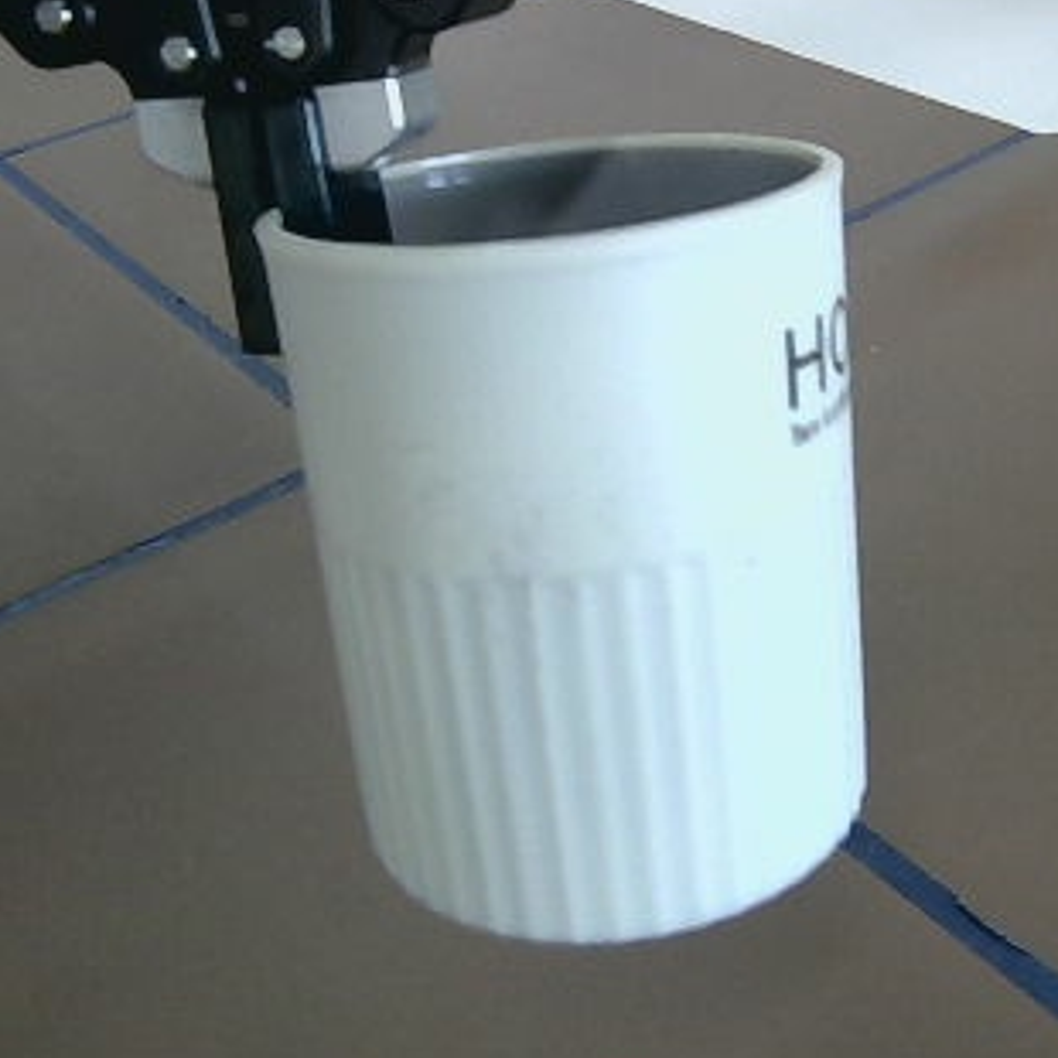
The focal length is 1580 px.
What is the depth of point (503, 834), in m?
0.236
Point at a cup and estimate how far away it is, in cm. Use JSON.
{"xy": [571, 397], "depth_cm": 21.4}
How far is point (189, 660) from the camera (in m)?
0.502
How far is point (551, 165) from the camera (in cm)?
27.2
